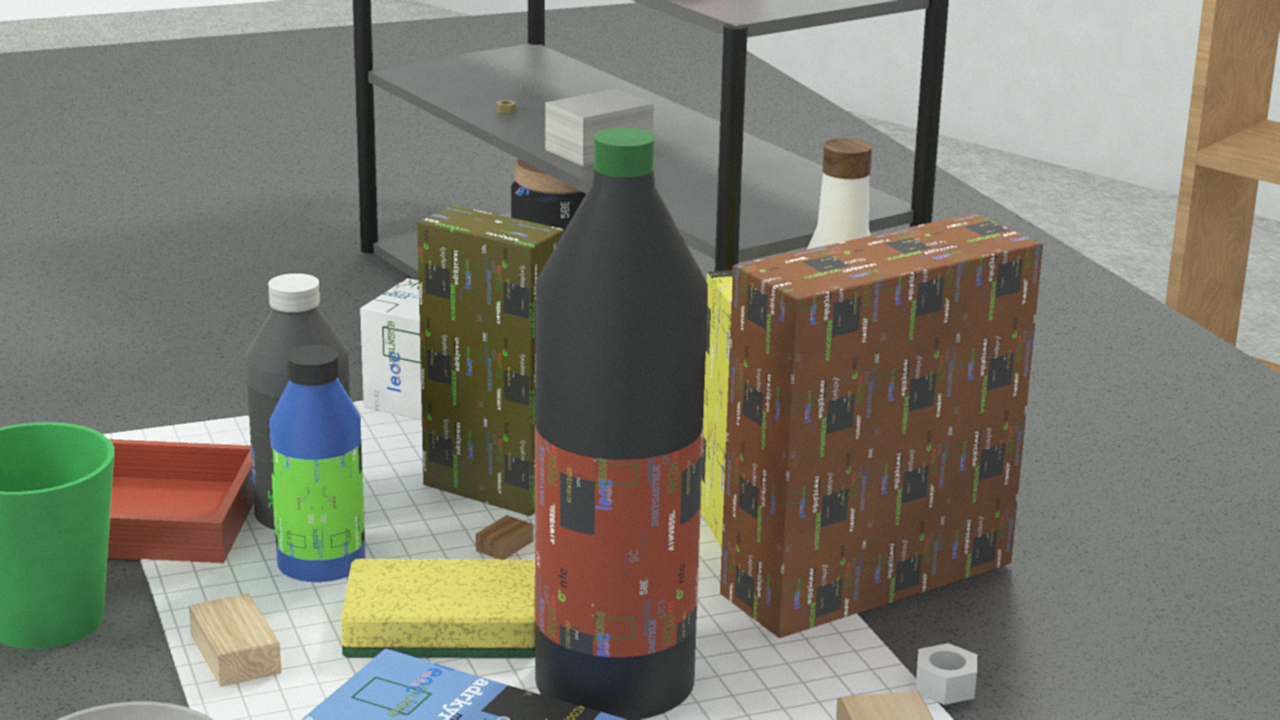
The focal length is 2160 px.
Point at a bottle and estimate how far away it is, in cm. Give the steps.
Location: (317, 470)
Edge pixels: (311, 345), (322, 581)
Size in pixels = √((322 - 311)² + (581 - 345)²) = 236 px
Physical size ≈ 14.2 cm
Distance from the camera = focal length × physical size / size in pixels = 2160 × 14.2 / 236 = 130.0 cm
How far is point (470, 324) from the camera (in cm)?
133.7
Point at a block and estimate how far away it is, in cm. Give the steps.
Location: (592, 117)
Edge pixels: (546, 137), (653, 116)
Size in pixels = √((653 - 546)² + (137 - 116)²) = 109 px
Physical size ≈ 7.8 cm
Distance from the camera = focal length × physical size / size in pixels = 2160 × 7.8 / 109 = 154.6 cm
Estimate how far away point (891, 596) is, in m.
1.27
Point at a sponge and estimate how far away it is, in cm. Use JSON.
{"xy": [440, 608], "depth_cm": 120.7}
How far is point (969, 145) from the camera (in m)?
4.66
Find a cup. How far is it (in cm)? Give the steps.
Location: (53, 532)
Edge pixels: (56, 645), (57, 423)
Size in pixels = √((57 - 56)² + (645 - 423)²) = 222 px
Physical size ≈ 12.7 cm
Distance from the camera = focal length × physical size / size in pixels = 2160 × 12.7 / 222 = 123.6 cm
